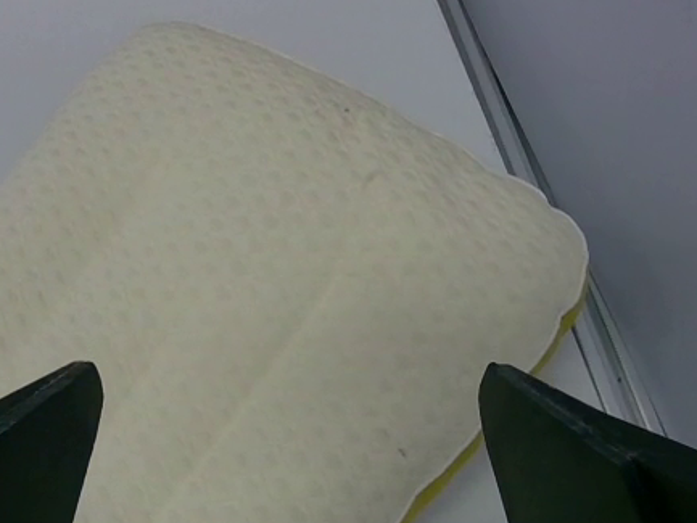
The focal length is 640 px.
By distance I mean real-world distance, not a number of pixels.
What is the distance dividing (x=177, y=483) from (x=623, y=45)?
0.37 m

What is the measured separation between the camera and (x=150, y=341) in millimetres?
336

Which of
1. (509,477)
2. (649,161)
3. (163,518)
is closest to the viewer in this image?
(509,477)

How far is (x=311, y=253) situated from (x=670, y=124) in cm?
22.3

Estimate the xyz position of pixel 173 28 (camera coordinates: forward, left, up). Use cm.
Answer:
(43.3, 12.1, 16.1)

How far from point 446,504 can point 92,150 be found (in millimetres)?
305

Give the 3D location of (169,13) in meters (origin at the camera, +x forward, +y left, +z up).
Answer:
(0.549, 0.157, 0.217)

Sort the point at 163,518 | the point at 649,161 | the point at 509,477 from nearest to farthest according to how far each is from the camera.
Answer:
the point at 509,477 → the point at 163,518 → the point at 649,161

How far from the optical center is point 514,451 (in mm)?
128

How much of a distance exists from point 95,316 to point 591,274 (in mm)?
359

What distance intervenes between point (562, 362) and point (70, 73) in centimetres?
44.2

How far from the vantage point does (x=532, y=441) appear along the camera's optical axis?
0.392ft

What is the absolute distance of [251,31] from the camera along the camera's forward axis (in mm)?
546

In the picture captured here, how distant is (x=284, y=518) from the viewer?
0.977ft

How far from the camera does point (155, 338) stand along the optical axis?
337 millimetres

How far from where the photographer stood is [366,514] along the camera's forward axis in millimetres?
302

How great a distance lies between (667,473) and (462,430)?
24.7cm

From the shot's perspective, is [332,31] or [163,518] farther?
[332,31]

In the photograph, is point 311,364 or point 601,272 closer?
point 311,364

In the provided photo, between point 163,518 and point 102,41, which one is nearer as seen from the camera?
point 163,518

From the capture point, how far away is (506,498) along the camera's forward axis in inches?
5.22

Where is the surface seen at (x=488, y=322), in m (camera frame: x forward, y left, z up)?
(0.340, -0.073, -0.032)

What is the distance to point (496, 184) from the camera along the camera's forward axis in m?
0.38
